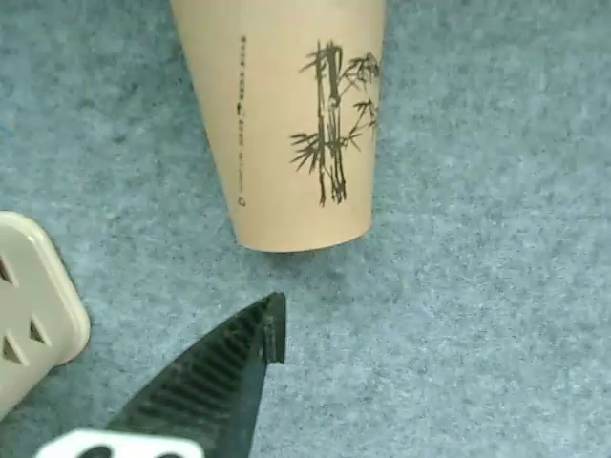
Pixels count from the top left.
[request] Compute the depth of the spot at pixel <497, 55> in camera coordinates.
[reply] It's about 19.6 centimetres away.
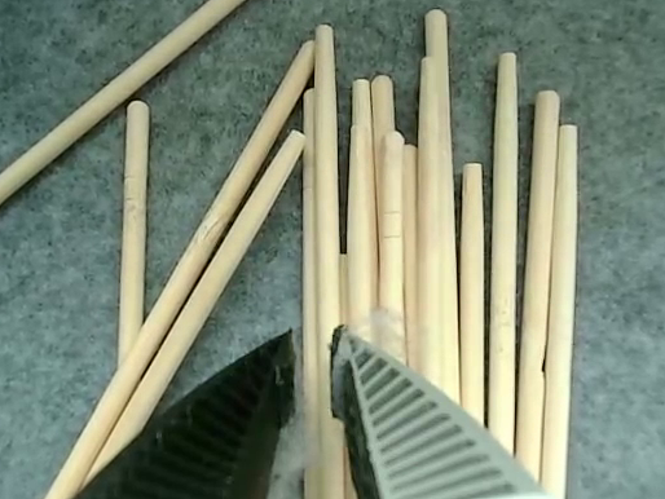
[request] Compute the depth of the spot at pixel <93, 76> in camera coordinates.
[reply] It's about 14.6 centimetres away.
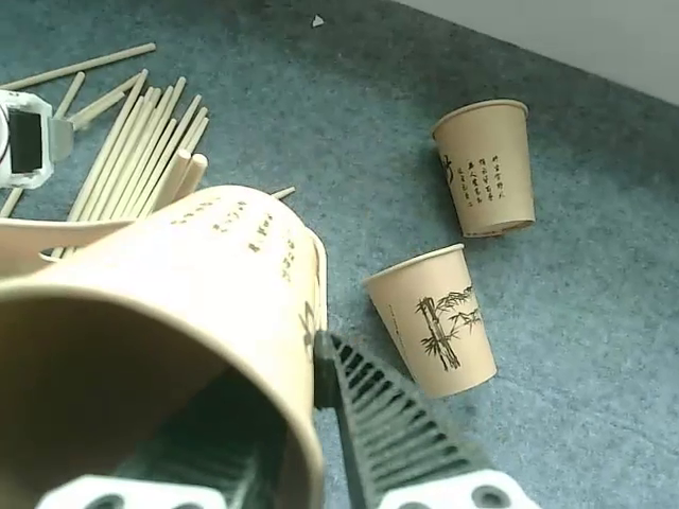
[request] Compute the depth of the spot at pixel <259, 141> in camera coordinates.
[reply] It's about 41.6 centimetres away.
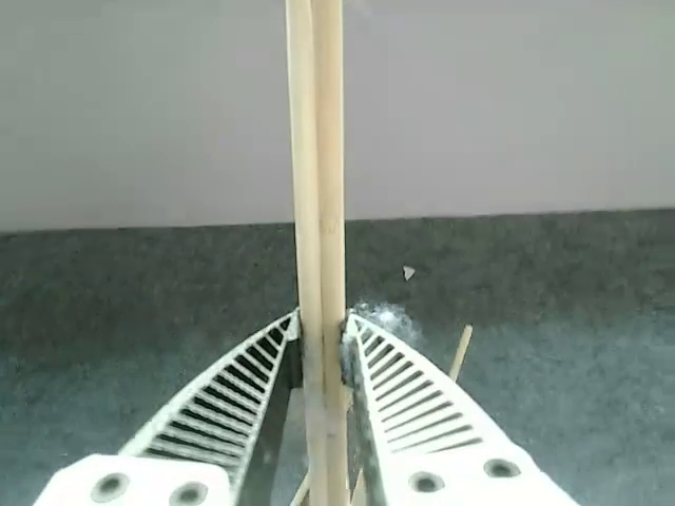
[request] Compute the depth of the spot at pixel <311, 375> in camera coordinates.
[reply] It's about 13.1 centimetres away.
